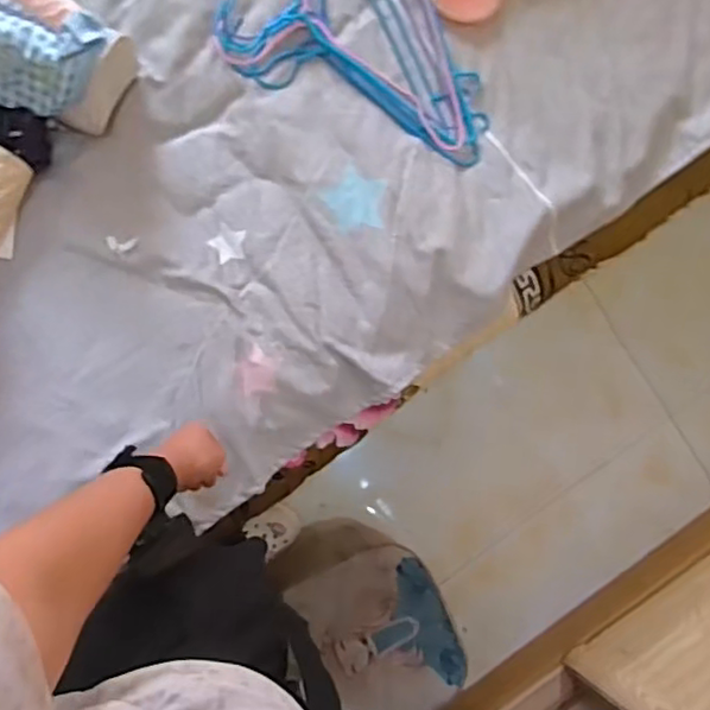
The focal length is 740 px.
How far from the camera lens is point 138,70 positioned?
0.834 metres

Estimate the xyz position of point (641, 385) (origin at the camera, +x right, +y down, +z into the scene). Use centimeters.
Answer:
(52.2, 6.8, 141.2)

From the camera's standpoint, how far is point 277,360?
834 mm

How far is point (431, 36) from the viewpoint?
2.935 ft

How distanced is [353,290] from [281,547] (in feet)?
1.699

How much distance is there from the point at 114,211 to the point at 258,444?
29.8 cm

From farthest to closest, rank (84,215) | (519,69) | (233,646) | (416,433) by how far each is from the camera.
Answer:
(416,433) → (519,69) → (84,215) → (233,646)

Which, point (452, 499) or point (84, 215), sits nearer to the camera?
point (84, 215)

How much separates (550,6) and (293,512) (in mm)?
789

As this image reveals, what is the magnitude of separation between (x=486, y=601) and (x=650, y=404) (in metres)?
0.477

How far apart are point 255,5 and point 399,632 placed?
81.2 centimetres

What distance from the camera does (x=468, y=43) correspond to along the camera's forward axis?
0.901m

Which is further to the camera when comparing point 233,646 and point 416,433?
point 416,433

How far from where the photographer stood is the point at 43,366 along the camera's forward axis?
768 millimetres

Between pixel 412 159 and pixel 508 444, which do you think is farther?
pixel 508 444

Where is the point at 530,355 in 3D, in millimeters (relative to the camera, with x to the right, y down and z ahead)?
(307, 12, 1359)

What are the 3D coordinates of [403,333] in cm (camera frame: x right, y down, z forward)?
(5.2, -1.9, 86.7)

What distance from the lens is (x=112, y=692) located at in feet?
1.209

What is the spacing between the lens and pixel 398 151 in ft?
2.875

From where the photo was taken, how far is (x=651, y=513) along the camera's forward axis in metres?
1.377

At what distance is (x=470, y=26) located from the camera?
900 mm

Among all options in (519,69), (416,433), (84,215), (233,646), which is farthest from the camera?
(416,433)

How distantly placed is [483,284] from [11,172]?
52.3 centimetres
